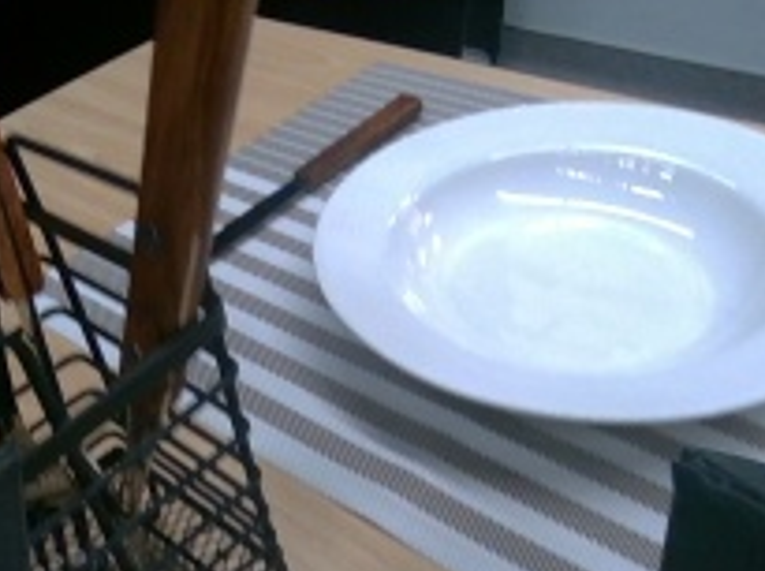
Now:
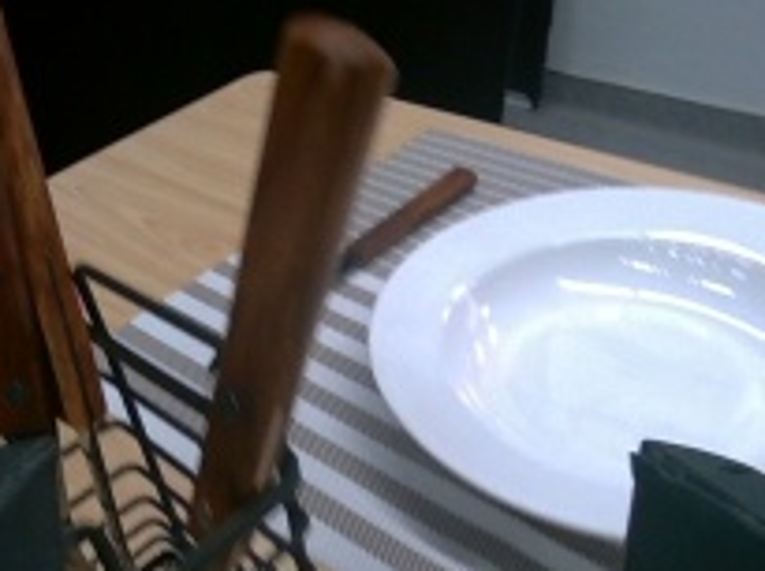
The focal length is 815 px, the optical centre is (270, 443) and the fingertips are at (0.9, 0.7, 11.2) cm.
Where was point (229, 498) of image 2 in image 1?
[154, 336]
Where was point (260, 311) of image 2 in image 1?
[168, 129]
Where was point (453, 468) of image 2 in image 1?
[395, 363]
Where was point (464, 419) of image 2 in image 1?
[406, 320]
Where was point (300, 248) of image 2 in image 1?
[201, 53]
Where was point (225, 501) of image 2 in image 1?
[151, 339]
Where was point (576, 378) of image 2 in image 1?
[513, 281]
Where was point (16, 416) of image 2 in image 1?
out of view
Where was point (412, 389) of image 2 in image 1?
[356, 295]
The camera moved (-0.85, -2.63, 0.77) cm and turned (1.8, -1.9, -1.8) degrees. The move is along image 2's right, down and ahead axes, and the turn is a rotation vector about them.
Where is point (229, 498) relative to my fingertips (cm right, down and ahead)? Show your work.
Match in image 1: (154, 336)
Lens distortion: small
Corrected for the turn = (154, 336) rotated by (-1.8, 1.9, 1.8) degrees = (185, 359)
Shift in y = 359 - 498 = -139 px
Pixels from centre = 359 - 443 = -84 px
Depth = (focal length * move down - pixels from centre * move ahead) / shift = (815 * (-2.63) - (-84) * 0.77) / (-139) = (-2143.45 - (-64.68)) / (-139) = -2078.77 / (-139) = 15.0 cm
Right of the camera = (x - centre x) * depth / focal length = (229 - 270) * 15.0 / 815 = -0.8 cm
Down from the camera = (y - centre y) * depth / focal length = (498 - 443) * 15.0 / 815 = 1.0 cm
From the fingertips = (right, down, depth) - fingertips = (-0.8, 1.0, 15.0) - (0.9, 0.7, 11.2) = (-1.7, 0.3, 3.8) cm
Would closing now pinch that exact spot? no
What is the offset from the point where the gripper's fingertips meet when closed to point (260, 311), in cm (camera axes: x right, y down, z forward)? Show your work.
Match in image 1: (168, 129)
Lens distortion: small
Corrected for the turn = (168, 129) rotated by (-1.8, 1.9, 1.8) degrees = (206, 156)
Shift in y = 156 - 311 = -155 px
Pixels from centre = 156 - 443 = -287 px
Depth = (focal length * move down - pixels from centre * move ahead) / shift = (815 * (-2.63) - (-287) * 0.77) / (-155) = (-2143.45 - (-220.99)) / (-155) = -1922.46 / (-155) = 12.4 cm
Right of the camera = (x - centre x) * depth / focal length = (260 - 270) * 12.4 / 815 = -0.2 cm
Down from the camera = (y - centre y) * depth / focal length = (311 - 443) * 12.4 / 815 = -2.0 cm
From the fingertips = (right, down, depth) - fingertips = (-0.2, -2.0, 12.4) - (0.9, 0.7, 11.2) = (-1.1, -2.7, 1.2) cm
Would closing now pinch that exact spot? no
